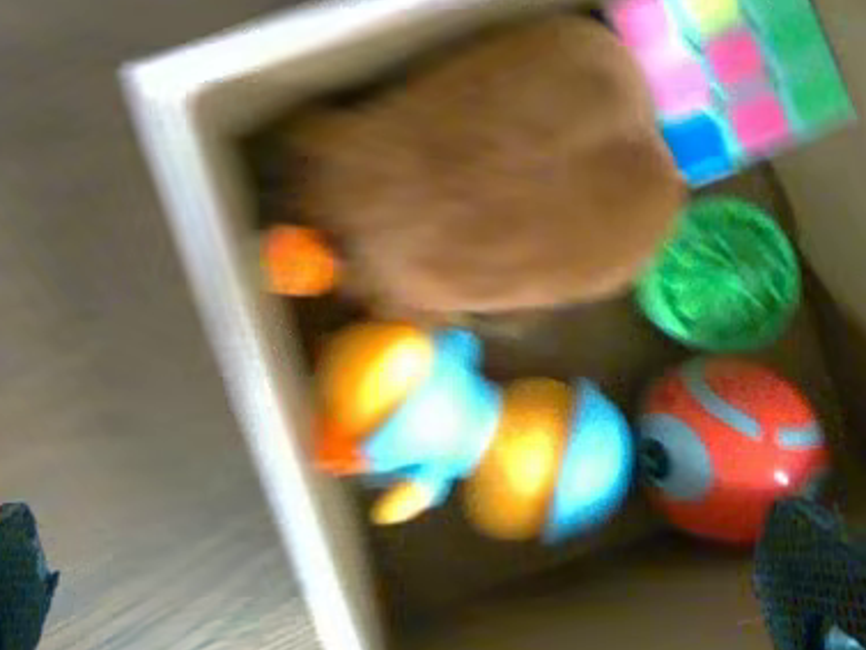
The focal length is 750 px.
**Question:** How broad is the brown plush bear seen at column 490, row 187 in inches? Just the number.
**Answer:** 3.7

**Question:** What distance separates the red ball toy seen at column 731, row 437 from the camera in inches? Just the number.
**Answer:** 9.2

